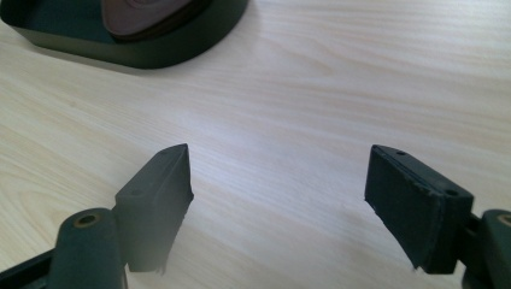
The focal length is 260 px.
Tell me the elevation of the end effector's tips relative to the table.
5.0 centimeters
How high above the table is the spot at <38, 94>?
0.0 centimeters
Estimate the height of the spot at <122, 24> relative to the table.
2.7 centimeters
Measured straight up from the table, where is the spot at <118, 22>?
2.7 centimeters
